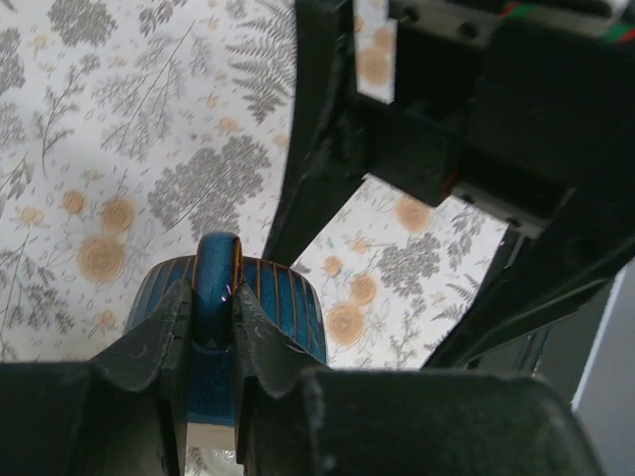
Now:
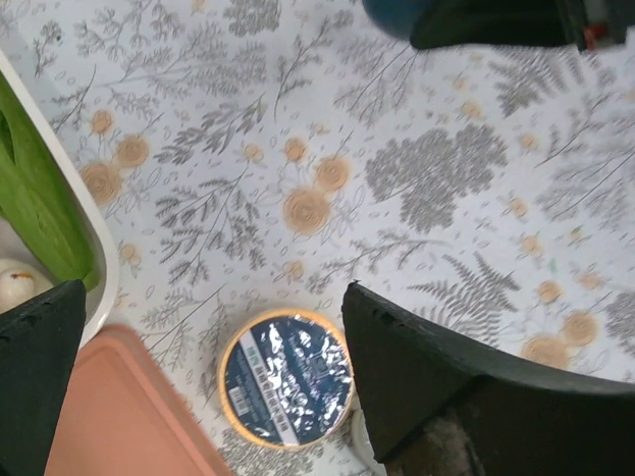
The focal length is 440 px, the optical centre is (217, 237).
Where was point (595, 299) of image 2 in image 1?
[368, 260]
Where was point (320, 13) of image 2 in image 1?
[65, 62]
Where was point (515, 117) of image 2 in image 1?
[267, 122]
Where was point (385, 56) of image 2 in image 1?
[139, 91]
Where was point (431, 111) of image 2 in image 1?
[195, 133]
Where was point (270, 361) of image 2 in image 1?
hidden
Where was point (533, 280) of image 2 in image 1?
[319, 260]
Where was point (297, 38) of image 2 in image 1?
[47, 90]
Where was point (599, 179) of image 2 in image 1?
hidden
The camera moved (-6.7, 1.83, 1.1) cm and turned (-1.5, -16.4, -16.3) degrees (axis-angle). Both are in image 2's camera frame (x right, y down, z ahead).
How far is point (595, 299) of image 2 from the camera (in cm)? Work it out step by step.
Same point in image 1: (368, 260)
Lens distortion: too large to triangulate
Estimated depth ≈ 37.5 cm
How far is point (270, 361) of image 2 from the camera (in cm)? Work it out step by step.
Same point in image 1: hidden, so can't triangulate
Estimated depth ≈ 32.7 cm
